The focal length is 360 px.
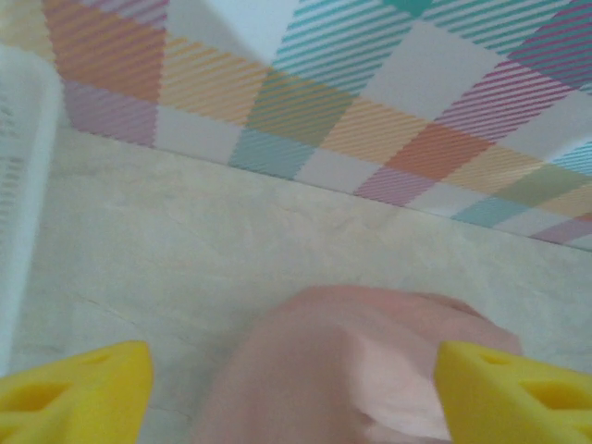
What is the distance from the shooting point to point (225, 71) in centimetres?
32.0

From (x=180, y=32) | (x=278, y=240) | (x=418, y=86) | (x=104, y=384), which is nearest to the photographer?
(x=104, y=384)

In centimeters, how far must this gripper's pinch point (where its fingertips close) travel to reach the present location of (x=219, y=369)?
30.1

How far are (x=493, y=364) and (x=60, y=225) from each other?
39.1 centimetres

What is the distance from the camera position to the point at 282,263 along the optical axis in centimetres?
43.1

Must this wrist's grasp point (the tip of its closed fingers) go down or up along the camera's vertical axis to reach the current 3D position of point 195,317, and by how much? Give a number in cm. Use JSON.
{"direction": "down", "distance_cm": 6.2}

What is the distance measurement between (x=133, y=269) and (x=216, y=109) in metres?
0.18

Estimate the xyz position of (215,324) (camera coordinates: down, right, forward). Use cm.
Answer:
(10.5, -7.9, 37.7)

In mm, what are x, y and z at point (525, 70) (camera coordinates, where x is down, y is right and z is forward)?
(-130, 201, 307)

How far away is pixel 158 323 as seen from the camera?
0.36 meters

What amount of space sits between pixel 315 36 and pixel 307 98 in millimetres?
68

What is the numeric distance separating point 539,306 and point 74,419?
26.53 inches

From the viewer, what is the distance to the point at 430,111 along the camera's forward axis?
356 mm

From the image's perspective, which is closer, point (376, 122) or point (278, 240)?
point (376, 122)

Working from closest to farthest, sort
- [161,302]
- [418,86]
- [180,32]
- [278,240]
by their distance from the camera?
[180,32] → [418,86] → [161,302] → [278,240]

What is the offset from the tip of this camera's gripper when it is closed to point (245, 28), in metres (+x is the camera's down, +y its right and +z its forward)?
(-0.186, -0.036, 0.187)

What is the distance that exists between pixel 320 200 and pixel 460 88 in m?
0.22

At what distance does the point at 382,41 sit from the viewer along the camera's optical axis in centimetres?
28.6

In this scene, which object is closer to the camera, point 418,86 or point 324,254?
point 418,86

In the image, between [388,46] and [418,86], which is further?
[418,86]

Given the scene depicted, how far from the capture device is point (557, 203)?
51.5cm

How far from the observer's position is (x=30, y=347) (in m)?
0.31

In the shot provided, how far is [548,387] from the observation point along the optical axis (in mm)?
70

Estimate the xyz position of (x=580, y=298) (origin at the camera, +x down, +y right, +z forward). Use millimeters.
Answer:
(129, 496, 615)

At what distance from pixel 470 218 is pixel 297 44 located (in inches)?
16.18

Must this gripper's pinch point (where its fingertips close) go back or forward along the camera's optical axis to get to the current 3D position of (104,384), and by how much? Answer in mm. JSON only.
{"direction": "back", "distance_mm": 22}

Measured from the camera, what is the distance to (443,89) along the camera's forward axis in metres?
0.33
